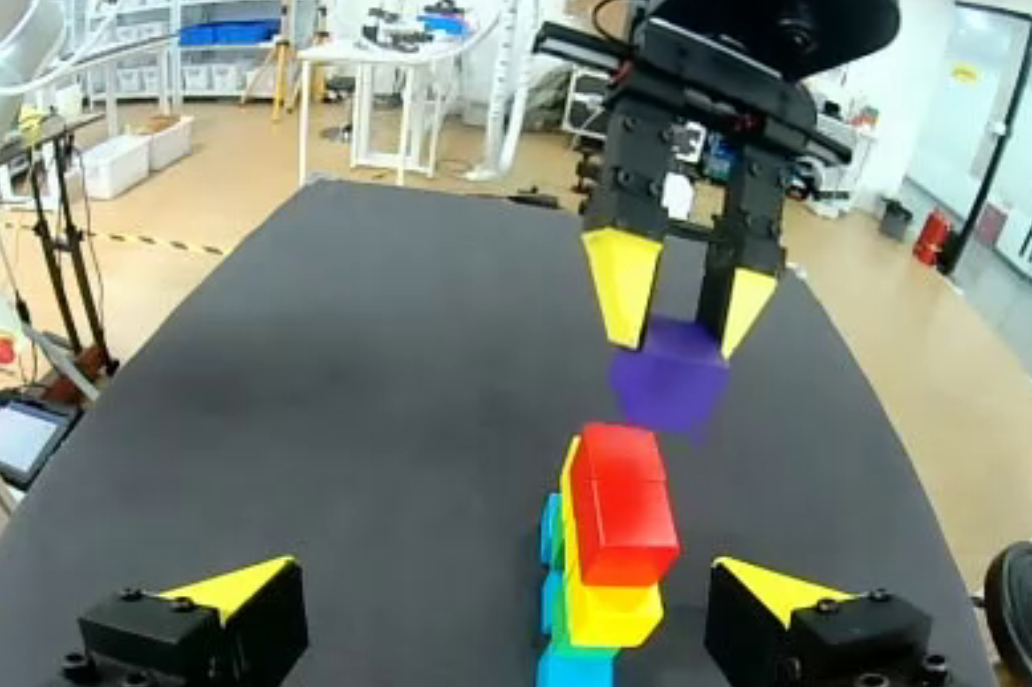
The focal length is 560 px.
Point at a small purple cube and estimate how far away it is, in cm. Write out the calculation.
Location: (664, 383)
Endpoints: (615, 364), (724, 386)
Span in the image = √((724 − 615)² + (386 − 364)²) = 111 px
Actual span ≈ 3.9 cm
Depth = focal length × actual span / span in the image = 560 × 3.9 / 111 = 19.7 cm
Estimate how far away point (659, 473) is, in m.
0.212
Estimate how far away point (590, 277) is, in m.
0.575
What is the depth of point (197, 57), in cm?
337.6
